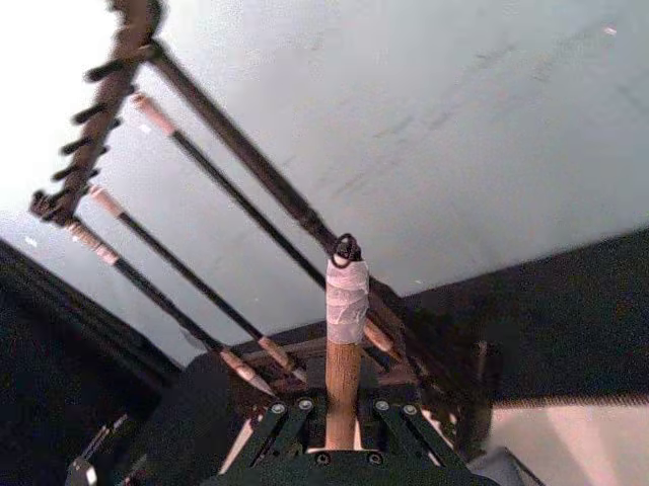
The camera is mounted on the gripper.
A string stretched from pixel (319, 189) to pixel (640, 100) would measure 10.9 in.
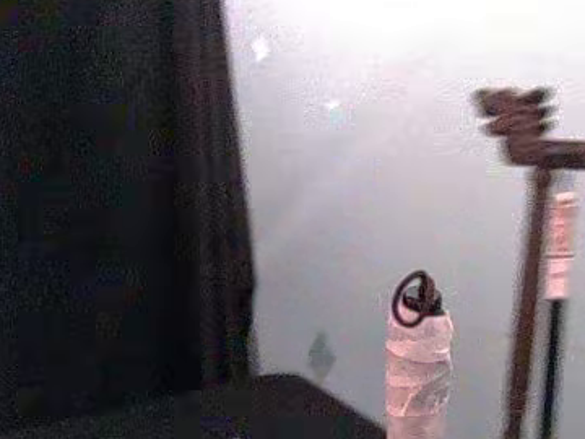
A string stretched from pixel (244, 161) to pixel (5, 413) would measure 18.8 in.
